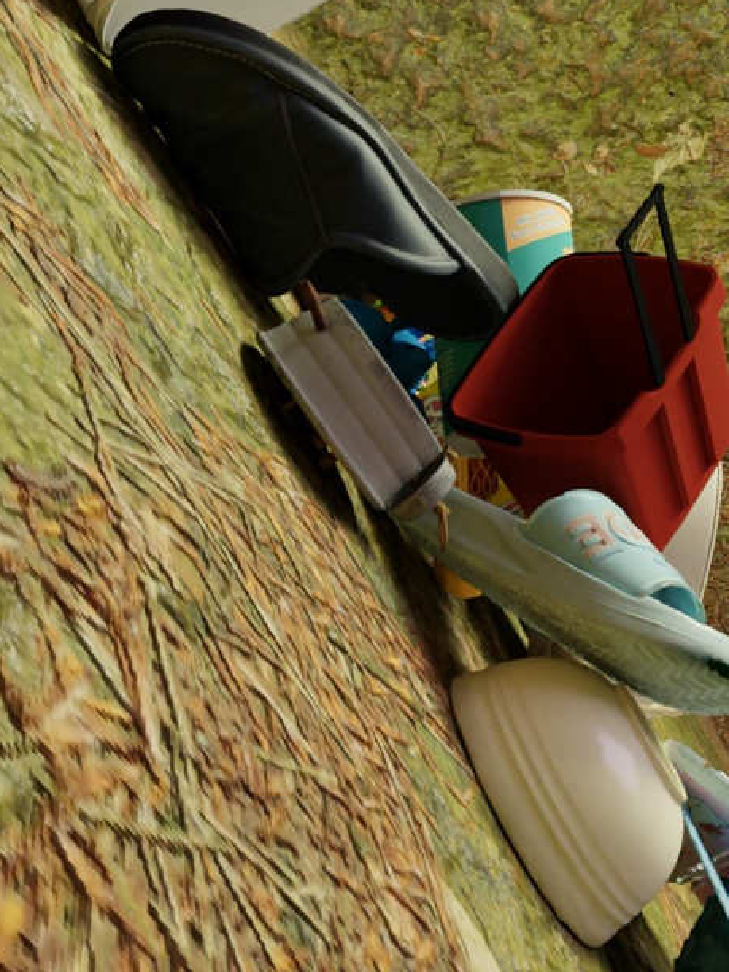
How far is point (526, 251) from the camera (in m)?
0.88
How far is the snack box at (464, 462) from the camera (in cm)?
106.5
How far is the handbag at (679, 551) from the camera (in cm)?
97.5
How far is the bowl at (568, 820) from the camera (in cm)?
72.7
